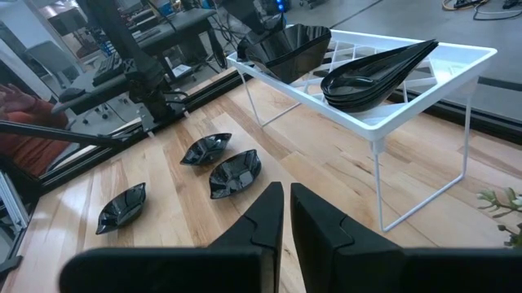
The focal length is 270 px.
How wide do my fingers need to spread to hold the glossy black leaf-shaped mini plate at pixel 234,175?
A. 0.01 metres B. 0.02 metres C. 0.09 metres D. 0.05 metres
C.
